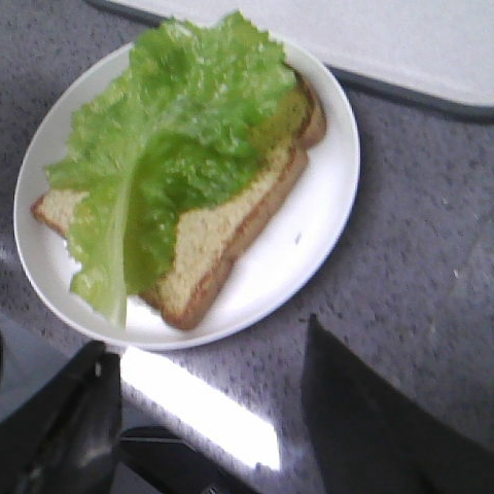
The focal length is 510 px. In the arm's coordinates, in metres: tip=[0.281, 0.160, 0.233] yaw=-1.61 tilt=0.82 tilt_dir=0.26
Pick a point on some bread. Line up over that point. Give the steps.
Bread: at (214, 236)
Going straight down, the gripper lands at: (293, 413)
Gap right in the picture ~ -0.025 m
Gap up in the picture ~ 0.076 m
Picture right, in the arm's axes = (cos(yaw), sin(yaw)) = (cos(-1.61), sin(-1.61)) = (-0.039, -0.999)
Picture up, in the arm's axes = (-sin(yaw), cos(yaw)) = (0.999, -0.039)
Move = gap right * picture right + gap up * picture up = -0.025 * (-0.039, -0.999) + 0.076 * (0.999, -0.039) = (0.077, 0.022) m
New position = tip + move = (0.281, 0.160) + (0.077, 0.022) = (0.358, 0.182) m
Length of the move = sqrt(0.077**2 + 0.022**2) = 0.080 m
Lined up to begin with (within 0.02 m)? 0.080 >= 0.02, so no
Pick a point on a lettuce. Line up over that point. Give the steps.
Lettuce: at (164, 146)
Going straight down, the gripper lands at: (293, 413)
Gap right in the picture ~ -0.043 m
Gap up in the picture ~ 0.116 m
Picture right, in the arm's axes = (cos(yaw), sin(yaw)) = (cos(-1.61), sin(-1.61)) = (-0.039, -0.999)
Picture up, in the arm's axes = (-sin(yaw), cos(yaw)) = (0.999, -0.039)
Move = gap right * picture right + gap up * picture up = -0.043 * (-0.039, -0.999) + 0.116 * (0.999, -0.039) = (0.118, 0.038) m
New position = tip + move = (0.281, 0.160) + (0.118, 0.038) = (0.399, 0.198) m
Length of the move = sqrt(0.118**2 + 0.038**2) = 0.124 m
Lined up to begin with (within 0.02 m)? 0.124 >= 0.02, so no
